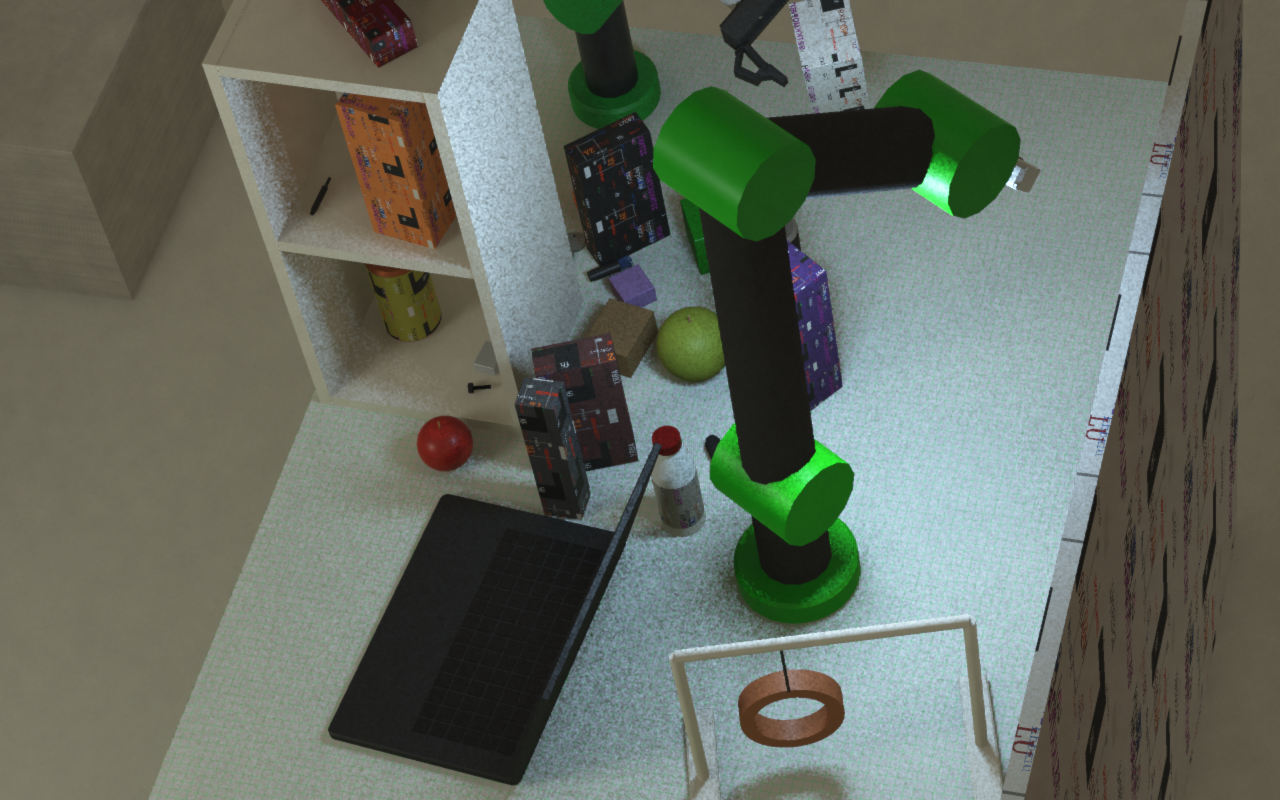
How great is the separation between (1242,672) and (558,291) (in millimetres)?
1244

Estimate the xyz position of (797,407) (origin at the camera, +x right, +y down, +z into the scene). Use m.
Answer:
(0.152, 0.007, 3.156)

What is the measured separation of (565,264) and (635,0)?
1712mm

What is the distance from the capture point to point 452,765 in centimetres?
332.1

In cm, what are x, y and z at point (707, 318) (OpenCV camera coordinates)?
(7.4, -8.9, 355.4)

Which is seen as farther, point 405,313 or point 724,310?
point 405,313

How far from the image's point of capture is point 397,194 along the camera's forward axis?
3.337 m

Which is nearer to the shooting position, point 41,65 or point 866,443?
point 866,443

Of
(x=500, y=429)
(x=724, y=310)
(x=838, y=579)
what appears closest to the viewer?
(x=724, y=310)

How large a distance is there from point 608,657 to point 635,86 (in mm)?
778

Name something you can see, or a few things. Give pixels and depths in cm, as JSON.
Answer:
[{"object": "box", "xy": [592, 397], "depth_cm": 344.2}]

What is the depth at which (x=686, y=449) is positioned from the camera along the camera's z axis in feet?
11.134

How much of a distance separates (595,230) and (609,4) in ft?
0.850

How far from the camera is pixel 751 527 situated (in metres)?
3.422

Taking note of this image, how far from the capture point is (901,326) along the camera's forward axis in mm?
3604

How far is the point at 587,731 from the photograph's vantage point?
333.6 centimetres

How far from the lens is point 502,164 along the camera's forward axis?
3359 millimetres

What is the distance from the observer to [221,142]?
517.9 cm
